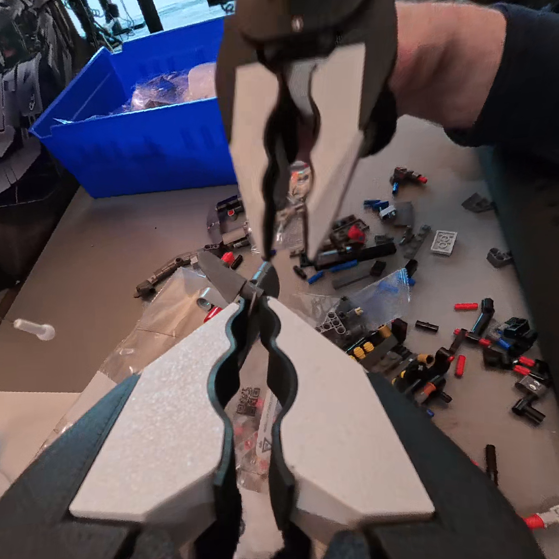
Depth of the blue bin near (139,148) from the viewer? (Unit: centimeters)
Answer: ~44.0 centimeters
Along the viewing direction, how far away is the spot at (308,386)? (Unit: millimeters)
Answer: ~88 millimeters
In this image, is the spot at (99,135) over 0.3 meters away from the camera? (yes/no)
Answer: yes
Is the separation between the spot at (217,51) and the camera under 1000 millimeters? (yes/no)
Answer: yes
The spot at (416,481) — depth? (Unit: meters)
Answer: ~0.064 meters
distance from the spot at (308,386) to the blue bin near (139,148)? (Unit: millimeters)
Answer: ~425 millimeters
